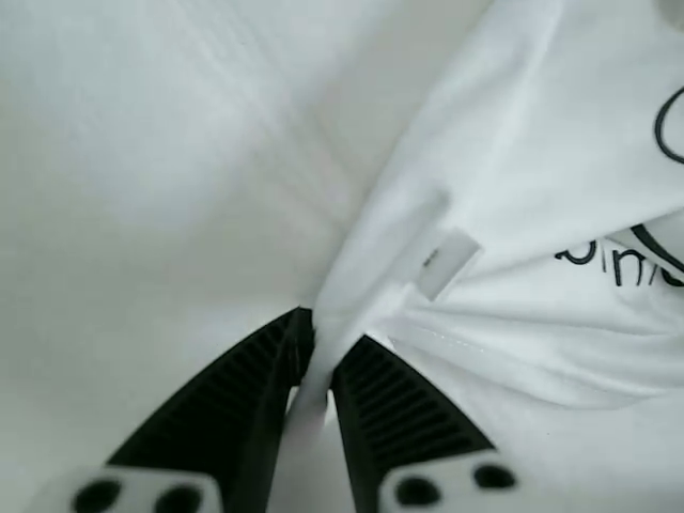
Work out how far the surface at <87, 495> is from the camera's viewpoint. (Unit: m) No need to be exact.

0.07 m

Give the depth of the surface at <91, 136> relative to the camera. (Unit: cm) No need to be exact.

16 cm

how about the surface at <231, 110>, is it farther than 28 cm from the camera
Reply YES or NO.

NO

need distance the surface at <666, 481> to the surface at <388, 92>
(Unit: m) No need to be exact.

0.21 m

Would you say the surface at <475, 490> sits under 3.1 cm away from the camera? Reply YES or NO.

NO

